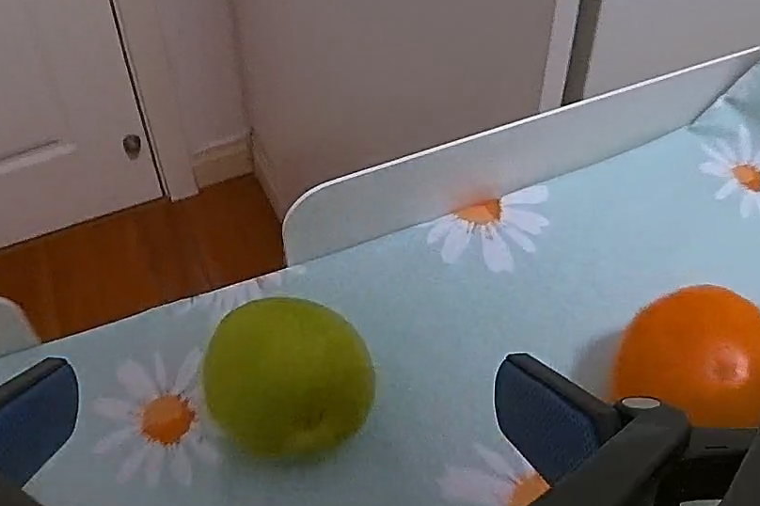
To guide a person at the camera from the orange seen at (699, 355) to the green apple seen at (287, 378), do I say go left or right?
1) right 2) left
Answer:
2) left
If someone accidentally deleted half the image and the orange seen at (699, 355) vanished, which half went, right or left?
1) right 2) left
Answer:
1) right
